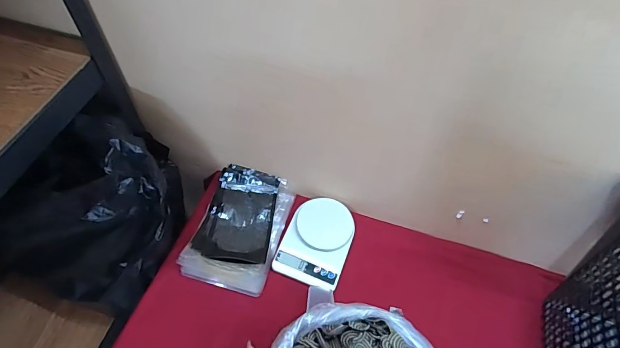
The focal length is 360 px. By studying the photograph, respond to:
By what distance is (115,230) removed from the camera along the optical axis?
623 millimetres

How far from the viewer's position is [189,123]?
2.452 ft

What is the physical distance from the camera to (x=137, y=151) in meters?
0.586

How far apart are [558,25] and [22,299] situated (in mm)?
1141

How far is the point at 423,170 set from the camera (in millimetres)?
672

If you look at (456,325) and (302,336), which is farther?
(456,325)

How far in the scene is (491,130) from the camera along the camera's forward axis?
58.0cm

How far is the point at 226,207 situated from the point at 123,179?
0.224m

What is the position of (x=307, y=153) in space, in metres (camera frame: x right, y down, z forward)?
(-0.004, -0.042, 0.756)

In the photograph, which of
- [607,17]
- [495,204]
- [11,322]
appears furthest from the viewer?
[11,322]

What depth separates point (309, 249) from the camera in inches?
28.03

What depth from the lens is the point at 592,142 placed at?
1.781 feet

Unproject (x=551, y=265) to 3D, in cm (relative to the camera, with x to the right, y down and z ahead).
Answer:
(46.0, 17.6, 68.8)

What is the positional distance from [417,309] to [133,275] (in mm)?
573

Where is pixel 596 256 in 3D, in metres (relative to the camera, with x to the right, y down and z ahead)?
(0.423, 0.122, 0.532)

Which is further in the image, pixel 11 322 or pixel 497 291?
pixel 11 322

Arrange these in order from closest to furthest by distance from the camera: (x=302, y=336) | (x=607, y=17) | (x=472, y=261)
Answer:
(x=607, y=17), (x=302, y=336), (x=472, y=261)

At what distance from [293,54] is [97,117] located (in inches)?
13.78

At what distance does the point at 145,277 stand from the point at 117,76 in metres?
0.370

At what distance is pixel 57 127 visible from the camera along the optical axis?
0.541 meters

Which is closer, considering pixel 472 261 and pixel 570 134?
pixel 570 134

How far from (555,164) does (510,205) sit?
104mm

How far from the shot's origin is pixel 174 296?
0.664 m
